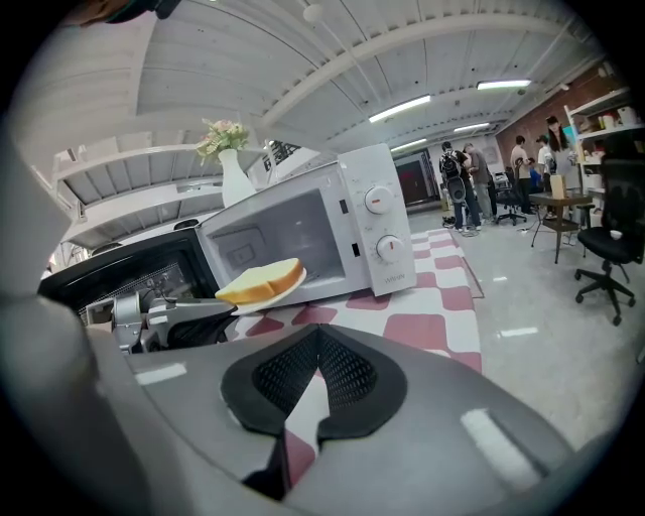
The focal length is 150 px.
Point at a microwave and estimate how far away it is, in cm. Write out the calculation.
Pixel: (332, 227)
Opposite edges: (289, 178), (323, 299)
Size in the image = sqrt((323 - 289)**2 + (299 - 178)**2) = 126 px
Physical size ~ 23.5 cm
Depth = focal length * physical size / size in the image = 150 * 23.5 / 126 = 28.0 cm
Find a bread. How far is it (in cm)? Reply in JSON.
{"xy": [265, 280], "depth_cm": 20.7}
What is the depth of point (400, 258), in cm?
22.5
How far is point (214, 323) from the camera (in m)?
0.151
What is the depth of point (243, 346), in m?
0.070
